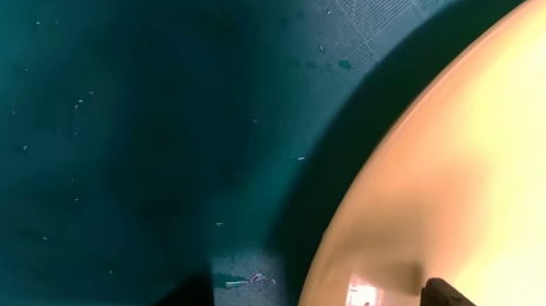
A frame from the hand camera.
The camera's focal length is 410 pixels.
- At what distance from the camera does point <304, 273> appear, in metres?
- 0.099 m
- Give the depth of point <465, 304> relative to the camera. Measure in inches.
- 3.0 in
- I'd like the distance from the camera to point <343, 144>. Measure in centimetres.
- 9.0 cm
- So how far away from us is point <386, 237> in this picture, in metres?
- 0.092 m
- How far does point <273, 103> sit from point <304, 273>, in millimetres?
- 42 mm
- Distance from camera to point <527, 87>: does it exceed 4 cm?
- yes
